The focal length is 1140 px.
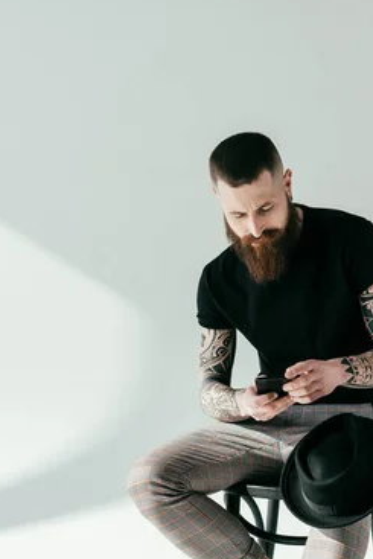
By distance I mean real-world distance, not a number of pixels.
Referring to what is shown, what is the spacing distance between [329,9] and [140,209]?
1002 millimetres

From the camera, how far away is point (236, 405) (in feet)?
9.22

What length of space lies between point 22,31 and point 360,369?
89.0 inches

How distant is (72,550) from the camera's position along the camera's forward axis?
400 cm

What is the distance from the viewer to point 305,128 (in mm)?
4188

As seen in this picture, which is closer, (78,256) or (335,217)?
(335,217)

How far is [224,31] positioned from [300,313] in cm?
173

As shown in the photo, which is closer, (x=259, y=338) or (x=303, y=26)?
(x=259, y=338)

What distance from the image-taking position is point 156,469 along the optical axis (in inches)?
104

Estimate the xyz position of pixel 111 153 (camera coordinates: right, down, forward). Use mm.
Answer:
(-277, -468, 4284)

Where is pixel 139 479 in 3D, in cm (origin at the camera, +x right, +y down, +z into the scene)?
(-11, 46, 265)

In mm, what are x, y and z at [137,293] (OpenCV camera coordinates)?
(-181, 51, 4256)

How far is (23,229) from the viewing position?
430 centimetres

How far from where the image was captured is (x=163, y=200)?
4249 mm

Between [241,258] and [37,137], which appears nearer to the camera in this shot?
[241,258]

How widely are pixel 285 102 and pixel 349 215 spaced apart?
4.69 feet

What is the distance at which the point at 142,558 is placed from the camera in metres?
3.95

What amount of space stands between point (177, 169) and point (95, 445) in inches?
41.8

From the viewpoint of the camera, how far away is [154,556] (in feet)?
13.0

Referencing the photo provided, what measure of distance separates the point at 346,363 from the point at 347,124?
5.68 feet

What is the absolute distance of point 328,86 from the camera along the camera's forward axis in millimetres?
4203
